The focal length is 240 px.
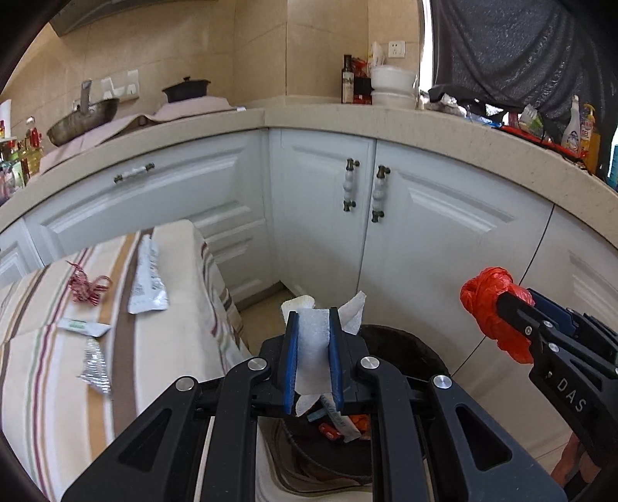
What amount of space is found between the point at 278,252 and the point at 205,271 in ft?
1.905

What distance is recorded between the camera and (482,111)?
1.804ft

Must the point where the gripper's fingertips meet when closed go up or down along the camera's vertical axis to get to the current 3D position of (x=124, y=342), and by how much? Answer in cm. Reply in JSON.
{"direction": "down", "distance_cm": 4.4}

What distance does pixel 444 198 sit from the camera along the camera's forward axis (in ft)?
1.131

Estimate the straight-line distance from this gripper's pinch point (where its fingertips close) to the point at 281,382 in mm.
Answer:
61

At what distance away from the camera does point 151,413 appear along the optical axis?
1.84 inches

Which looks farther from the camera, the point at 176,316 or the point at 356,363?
the point at 176,316

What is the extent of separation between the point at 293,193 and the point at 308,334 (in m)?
0.620

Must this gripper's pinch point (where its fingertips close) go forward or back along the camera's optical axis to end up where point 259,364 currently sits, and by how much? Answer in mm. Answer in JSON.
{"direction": "back", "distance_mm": 54}

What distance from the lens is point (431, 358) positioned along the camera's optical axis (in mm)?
338

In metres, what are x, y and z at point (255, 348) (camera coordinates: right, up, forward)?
(-0.215, -0.341, 0.840)

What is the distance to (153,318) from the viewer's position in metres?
0.190

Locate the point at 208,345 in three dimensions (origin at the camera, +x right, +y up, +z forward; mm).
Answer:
(-95, -80, 193)

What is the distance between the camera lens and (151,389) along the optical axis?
13.1 centimetres

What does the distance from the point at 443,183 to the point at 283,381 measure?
38.4cm

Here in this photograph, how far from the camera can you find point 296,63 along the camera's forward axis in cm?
62.7

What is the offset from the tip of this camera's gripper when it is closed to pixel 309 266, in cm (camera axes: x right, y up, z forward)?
(-0.9, 1.2, 64.2)

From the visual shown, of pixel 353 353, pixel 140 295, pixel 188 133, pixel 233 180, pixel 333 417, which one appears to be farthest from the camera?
pixel 233 180

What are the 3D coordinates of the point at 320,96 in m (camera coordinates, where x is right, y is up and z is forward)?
(0.032, 0.627, 0.759)

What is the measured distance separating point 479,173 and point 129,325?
1.591 ft

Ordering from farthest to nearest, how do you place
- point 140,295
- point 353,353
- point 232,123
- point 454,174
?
point 232,123, point 454,174, point 140,295, point 353,353

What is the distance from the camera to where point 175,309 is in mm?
204

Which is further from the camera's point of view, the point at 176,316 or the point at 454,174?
the point at 454,174

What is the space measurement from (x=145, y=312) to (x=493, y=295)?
0.307 metres

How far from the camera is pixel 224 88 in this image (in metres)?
0.904

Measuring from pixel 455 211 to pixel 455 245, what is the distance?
6.0 cm
